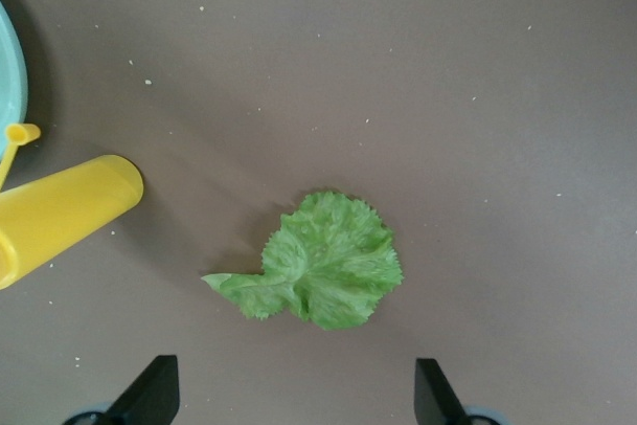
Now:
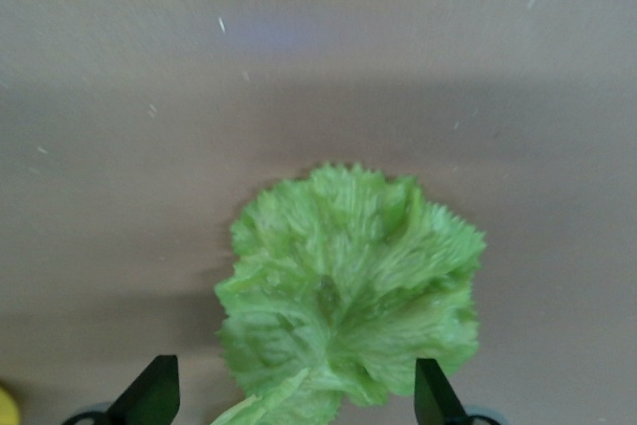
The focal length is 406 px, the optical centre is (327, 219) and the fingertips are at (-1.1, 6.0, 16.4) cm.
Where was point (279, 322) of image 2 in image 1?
[294, 249]
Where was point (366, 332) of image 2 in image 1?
[323, 282]
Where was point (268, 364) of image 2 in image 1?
[280, 262]
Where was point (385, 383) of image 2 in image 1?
[313, 311]
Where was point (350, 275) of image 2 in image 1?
[337, 252]
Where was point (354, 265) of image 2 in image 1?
[341, 249]
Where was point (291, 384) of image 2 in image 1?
[272, 281]
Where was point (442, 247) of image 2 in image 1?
[383, 268]
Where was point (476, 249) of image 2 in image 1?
[395, 282]
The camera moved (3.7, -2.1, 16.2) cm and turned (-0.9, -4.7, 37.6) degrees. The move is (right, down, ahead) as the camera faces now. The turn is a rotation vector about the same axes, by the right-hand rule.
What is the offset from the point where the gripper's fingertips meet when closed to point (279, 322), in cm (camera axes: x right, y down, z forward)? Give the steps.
Same point in image 1: (294, 249)
Lens distortion: small
With the camera's turn undone = (294, 249) rotated by (0.9, 4.7, -37.6) degrees = (348, 246)
Shift in y = 246 - 322 = -76 px
Pixels from centre = 246 - 219 = 27 px
Depth = (focal length × move down - pixels from centre × move ahead) / shift = (406 × (-2.1) - 27 × 16.2) / (-76) = (-852.6 - 437.4) / (-76) = -1290 / (-76) = 17.0 cm
Right of the camera = (x - centre x) × depth / focal length = (279 - 327) × 17.0 / 406 = -2.0 cm
Down from the camera = (y - centre y) × depth / focal length = (322 - 219) × 17.0 / 406 = 4.3 cm
Offset = (right, down, depth) - fingertips = (-2.0, 4.3, 17.0) - (-1.1, 6.0, 16.4) = (-0.9, -1.7, 0.6) cm
Would closing now pinch that exact spot? maybe
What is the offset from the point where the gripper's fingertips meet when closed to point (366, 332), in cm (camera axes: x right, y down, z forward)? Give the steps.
Same point in image 1: (323, 282)
Lens distortion: small
With the camera's turn undone = (323, 282) rotated by (0.9, 4.7, -37.6) degrees = (391, 255)
Shift in y = 255 - 332 = -77 px
Pixels from centre = 255 - 219 = 36 px
Depth = (focal length × move down - pixels from centre × move ahead) / shift = (406 × (-2.1) - 36 × 16.2) / (-77) = (-852.6 - 583.2) / (-77) = -1435.8 / (-77) = 18.6 cm
Right of the camera = (x - centre x) × depth / focal length = (366 - 327) × 18.6 / 406 = 1.8 cm
Down from the camera = (y - centre y) × depth / focal length = (332 - 219) × 18.6 / 406 = 5.2 cm
Offset = (right, down, depth) - fingertips = (1.8, 5.2, 18.6) - (-1.1, 6.0, 16.4) = (2.9, -0.8, 2.2) cm
Would closing now pinch that exact spot? no
